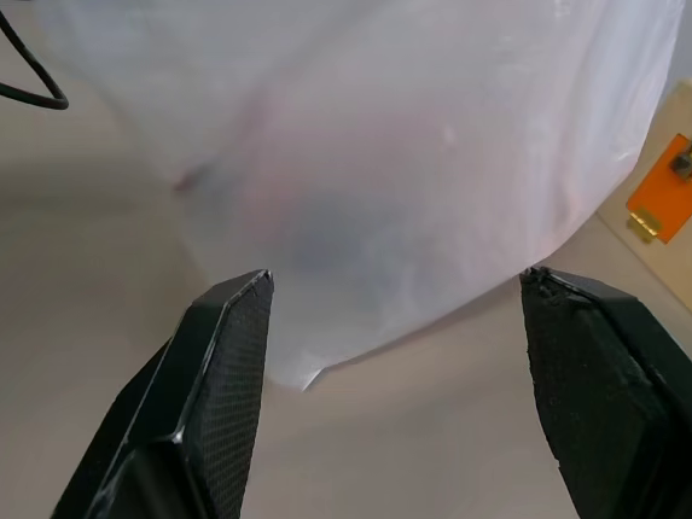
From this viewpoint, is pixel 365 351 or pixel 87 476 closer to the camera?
pixel 87 476

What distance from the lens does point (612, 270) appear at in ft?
1.13

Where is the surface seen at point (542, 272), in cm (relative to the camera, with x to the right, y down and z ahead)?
(3.8, 0.2, 9.1)

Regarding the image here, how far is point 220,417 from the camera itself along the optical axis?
0.219 ft

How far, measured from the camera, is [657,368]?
0.06 metres

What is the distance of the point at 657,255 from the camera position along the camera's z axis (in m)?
0.34

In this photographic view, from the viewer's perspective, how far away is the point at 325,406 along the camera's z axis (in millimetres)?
228

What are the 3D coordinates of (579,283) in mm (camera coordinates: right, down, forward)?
(41, 4, 82)

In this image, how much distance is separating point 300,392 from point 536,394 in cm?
15.4

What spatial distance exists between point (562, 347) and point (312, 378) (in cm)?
17.4

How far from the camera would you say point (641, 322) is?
2.70 inches

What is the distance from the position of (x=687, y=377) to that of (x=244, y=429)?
65 mm

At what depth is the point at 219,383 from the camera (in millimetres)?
67

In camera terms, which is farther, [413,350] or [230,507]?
[413,350]

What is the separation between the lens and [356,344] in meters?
0.25

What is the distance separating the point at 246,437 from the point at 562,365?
5.5cm

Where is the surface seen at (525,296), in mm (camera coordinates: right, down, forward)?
(38, 8, 100)

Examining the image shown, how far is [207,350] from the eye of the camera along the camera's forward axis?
0.07 meters

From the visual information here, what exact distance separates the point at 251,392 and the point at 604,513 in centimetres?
5.8

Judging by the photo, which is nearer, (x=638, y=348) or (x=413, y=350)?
(x=638, y=348)
